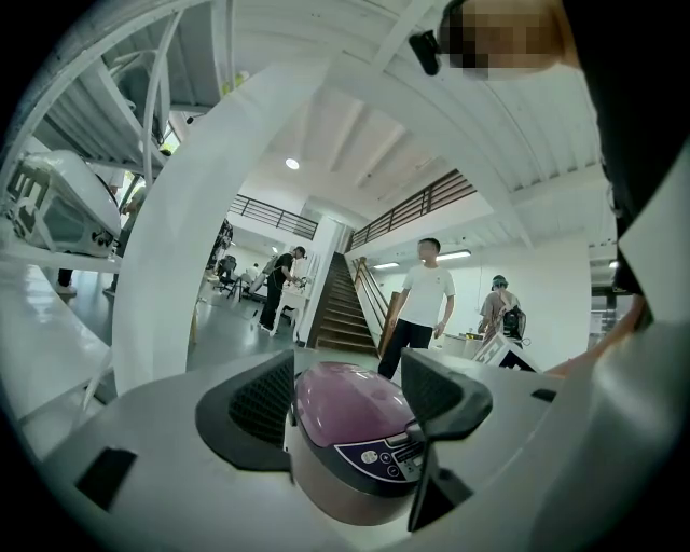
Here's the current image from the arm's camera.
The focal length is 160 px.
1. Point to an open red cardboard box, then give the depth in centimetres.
not in this picture
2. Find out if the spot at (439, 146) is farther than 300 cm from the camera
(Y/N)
N
